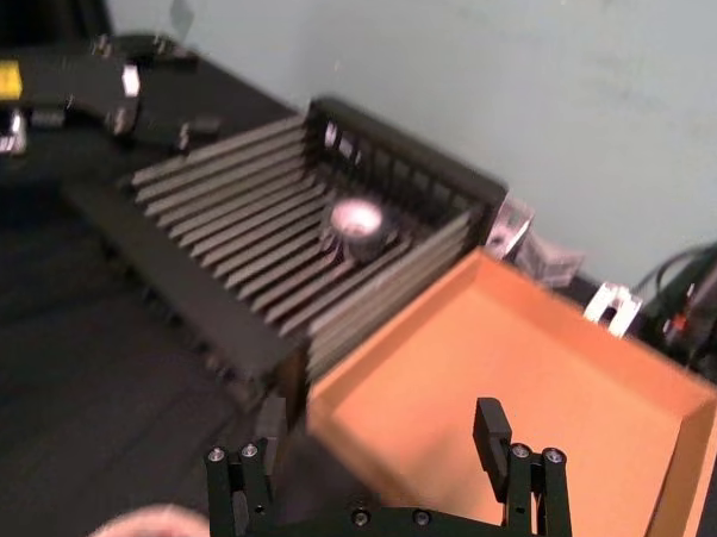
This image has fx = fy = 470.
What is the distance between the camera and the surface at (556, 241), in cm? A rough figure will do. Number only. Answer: 47
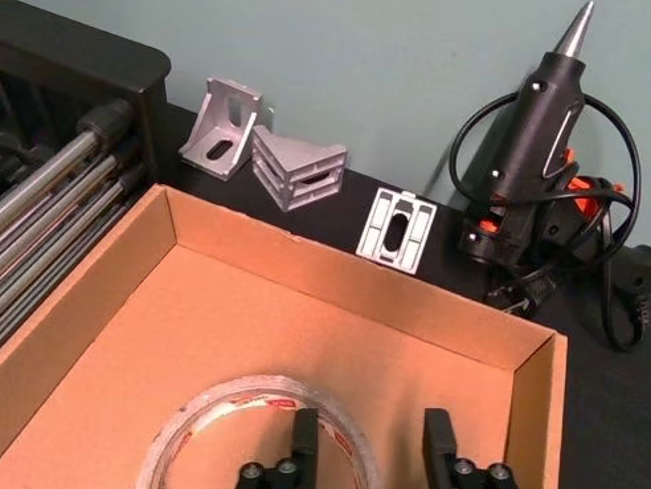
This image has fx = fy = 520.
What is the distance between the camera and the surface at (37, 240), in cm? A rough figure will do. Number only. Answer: 20
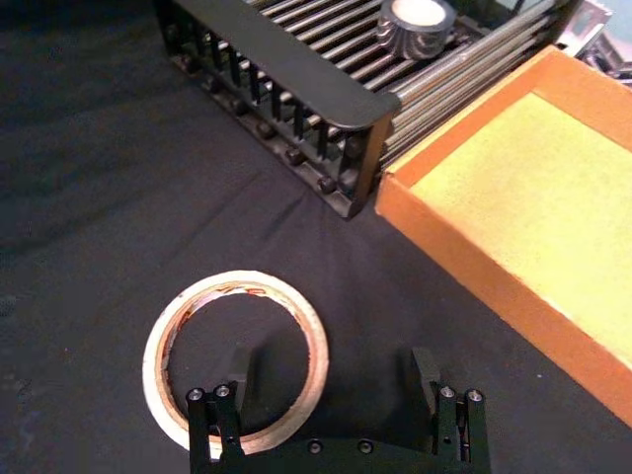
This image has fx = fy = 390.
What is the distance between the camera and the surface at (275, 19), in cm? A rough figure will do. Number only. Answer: 34
